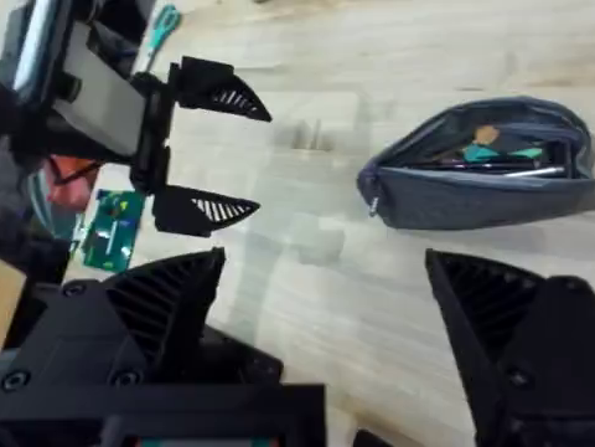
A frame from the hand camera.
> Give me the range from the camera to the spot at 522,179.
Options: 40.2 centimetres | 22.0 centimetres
40.2 centimetres
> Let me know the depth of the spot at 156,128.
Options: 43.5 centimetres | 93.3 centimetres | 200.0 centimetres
43.5 centimetres
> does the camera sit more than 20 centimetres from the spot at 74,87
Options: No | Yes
Yes
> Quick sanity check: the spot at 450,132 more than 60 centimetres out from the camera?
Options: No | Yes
No
